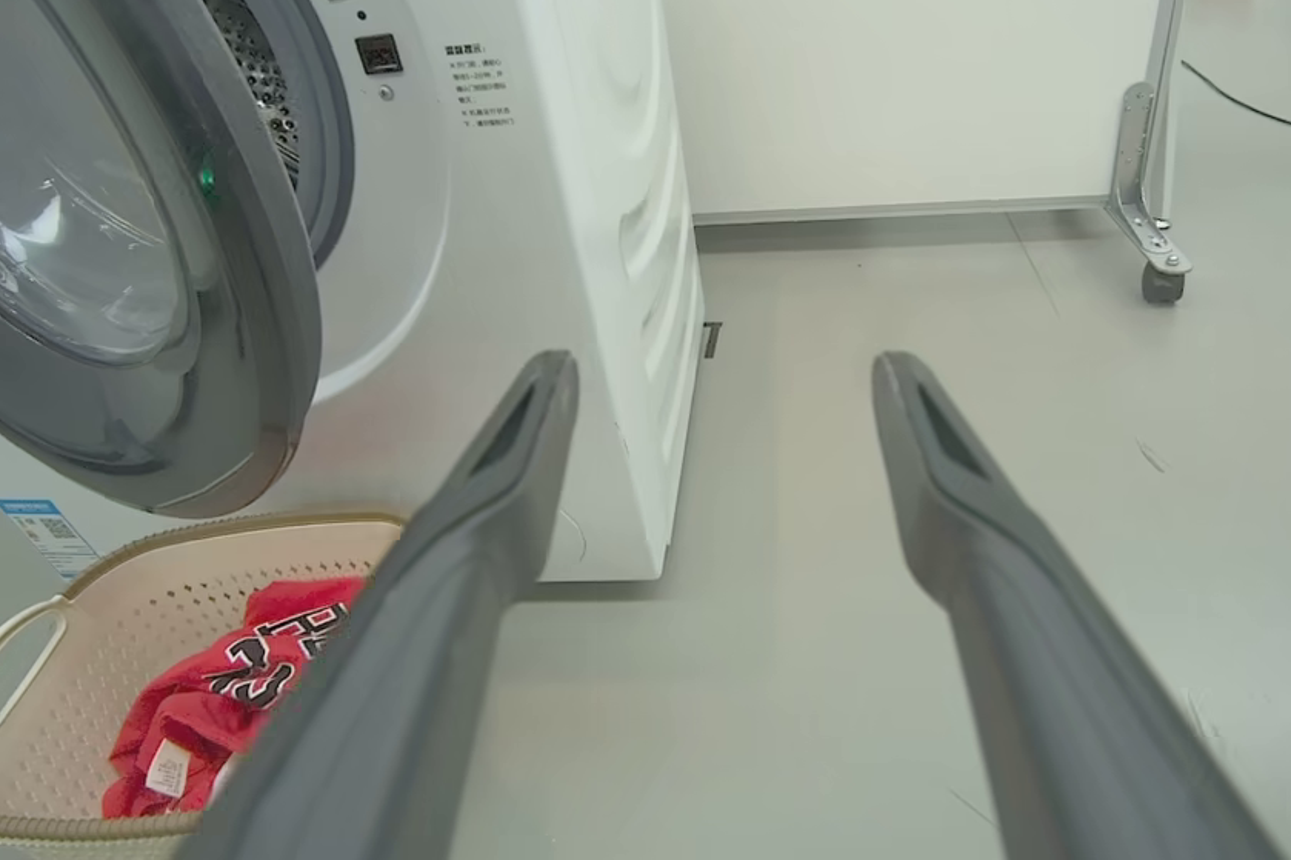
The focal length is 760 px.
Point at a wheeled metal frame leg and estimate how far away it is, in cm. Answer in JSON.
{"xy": [1164, 280], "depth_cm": 92.9}
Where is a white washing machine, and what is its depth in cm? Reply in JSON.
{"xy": [193, 88], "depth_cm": 27.4}
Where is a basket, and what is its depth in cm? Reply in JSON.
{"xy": [14, 773], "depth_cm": 48.9}
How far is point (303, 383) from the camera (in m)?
0.37
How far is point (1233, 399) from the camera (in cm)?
78.3
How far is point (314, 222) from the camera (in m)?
0.50
